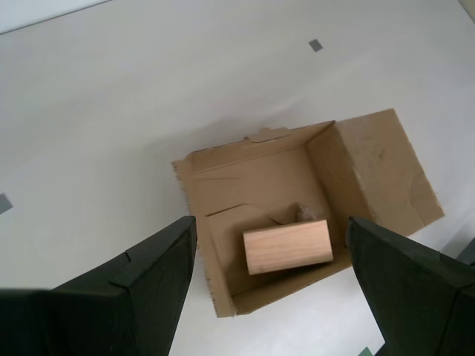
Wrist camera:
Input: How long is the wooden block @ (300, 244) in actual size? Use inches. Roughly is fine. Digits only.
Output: 5
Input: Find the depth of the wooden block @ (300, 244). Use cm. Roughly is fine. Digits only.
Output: 42
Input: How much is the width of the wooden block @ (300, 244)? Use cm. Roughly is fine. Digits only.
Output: 6
